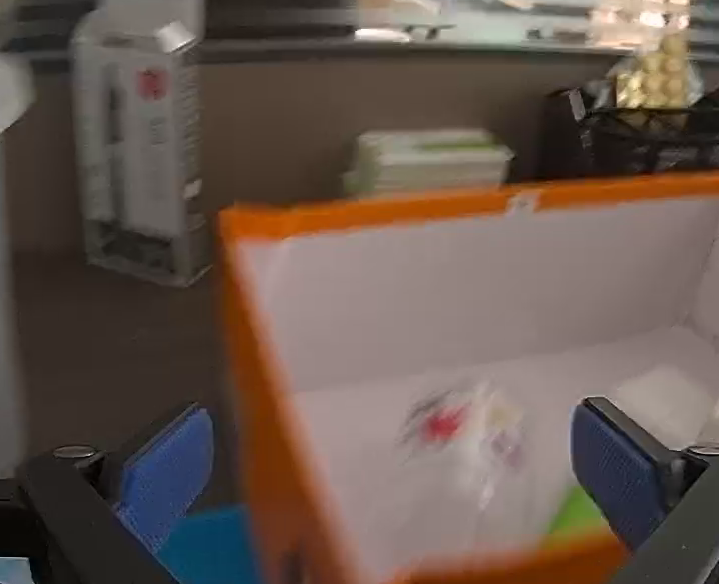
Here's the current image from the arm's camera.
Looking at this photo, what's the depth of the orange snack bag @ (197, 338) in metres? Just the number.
No orange snack bag in this image.
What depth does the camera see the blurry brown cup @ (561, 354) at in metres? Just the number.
Not in frame.
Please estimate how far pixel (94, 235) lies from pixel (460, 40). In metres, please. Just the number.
0.282
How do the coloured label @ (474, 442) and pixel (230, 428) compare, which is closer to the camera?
coloured label @ (474, 442)
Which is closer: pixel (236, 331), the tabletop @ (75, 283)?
pixel (236, 331)
